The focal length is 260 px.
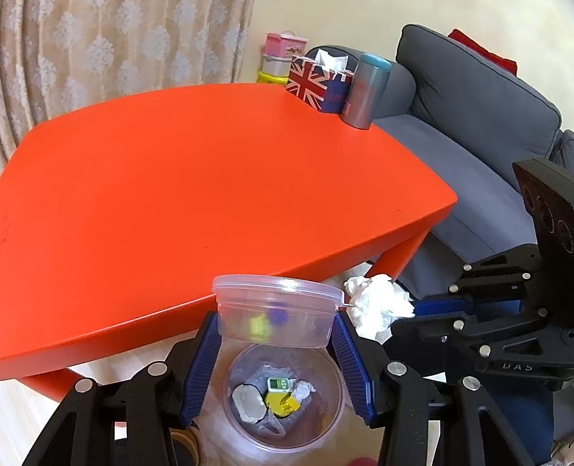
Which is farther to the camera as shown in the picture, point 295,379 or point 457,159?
point 457,159

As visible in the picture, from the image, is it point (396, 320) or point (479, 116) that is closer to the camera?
point (396, 320)

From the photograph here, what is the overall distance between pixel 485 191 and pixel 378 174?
487mm

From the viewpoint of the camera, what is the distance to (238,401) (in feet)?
1.380

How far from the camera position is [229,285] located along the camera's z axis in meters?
0.093

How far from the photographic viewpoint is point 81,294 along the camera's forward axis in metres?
0.154

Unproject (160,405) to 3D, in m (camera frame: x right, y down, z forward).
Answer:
(-0.036, 0.048, 0.056)

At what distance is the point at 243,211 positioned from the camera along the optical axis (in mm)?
254

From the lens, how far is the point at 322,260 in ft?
0.777

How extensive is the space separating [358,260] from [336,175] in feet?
0.400

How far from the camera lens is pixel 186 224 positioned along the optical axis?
0.747ft

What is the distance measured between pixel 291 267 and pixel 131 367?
0.553 m

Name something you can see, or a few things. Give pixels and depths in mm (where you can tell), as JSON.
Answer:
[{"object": "clear trash bin", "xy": [283, 396]}, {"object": "orange table", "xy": [197, 179], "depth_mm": 276}, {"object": "Union Jack tissue box", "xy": [317, 83], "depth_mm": 491}, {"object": "clear plastic tub", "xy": [277, 312]}, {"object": "grey tumbler", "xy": [366, 91], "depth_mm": 439}, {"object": "grey sofa", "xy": [479, 136], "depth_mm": 794}]

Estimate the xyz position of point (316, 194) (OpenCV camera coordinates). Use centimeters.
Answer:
(3.4, -4.5, 30.0)

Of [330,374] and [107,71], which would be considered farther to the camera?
[107,71]

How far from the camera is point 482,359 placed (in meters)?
0.103

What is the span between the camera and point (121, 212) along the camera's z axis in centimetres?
22.0

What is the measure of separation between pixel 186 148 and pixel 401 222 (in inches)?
11.42
